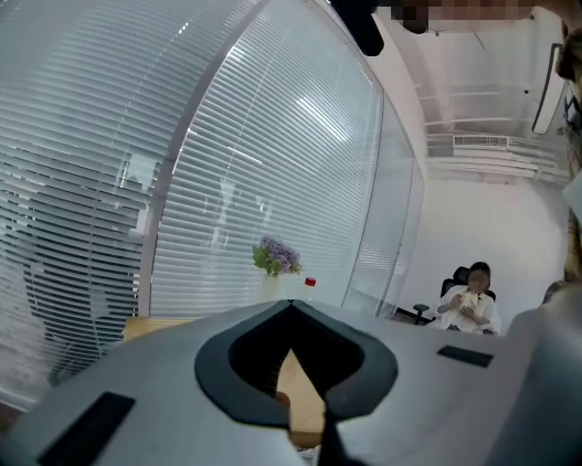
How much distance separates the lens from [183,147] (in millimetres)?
370

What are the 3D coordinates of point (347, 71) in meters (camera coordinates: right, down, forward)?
(0.343, -0.968, 0.717)

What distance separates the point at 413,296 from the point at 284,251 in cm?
306.3

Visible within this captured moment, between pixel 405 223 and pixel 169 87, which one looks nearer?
pixel 169 87

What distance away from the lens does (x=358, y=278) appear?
1151mm

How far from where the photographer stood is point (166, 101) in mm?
301

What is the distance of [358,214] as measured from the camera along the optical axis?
3.217 feet

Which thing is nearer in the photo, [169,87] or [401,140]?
[169,87]

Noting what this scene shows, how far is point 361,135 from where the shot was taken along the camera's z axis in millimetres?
881

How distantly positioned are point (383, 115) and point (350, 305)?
1.507m

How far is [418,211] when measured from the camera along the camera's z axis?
2.214m

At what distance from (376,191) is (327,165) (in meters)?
0.566

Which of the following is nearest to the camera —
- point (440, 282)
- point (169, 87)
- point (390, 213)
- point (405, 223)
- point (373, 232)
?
point (169, 87)

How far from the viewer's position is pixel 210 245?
18.83 inches

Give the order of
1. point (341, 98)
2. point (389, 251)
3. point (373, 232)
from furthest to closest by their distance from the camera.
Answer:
point (389, 251) > point (373, 232) > point (341, 98)

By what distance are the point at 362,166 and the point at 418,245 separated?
96.26 inches

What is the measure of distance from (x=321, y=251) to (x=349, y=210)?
29.7 centimetres

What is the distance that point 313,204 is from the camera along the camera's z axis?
0.719m

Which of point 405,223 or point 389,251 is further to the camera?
point 405,223

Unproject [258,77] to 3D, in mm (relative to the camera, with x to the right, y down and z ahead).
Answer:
(-113, -543, 442)

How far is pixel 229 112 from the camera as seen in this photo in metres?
0.419

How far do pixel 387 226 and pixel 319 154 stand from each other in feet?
3.326

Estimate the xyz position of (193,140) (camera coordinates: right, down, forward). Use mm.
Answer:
(-269, -252, 382)
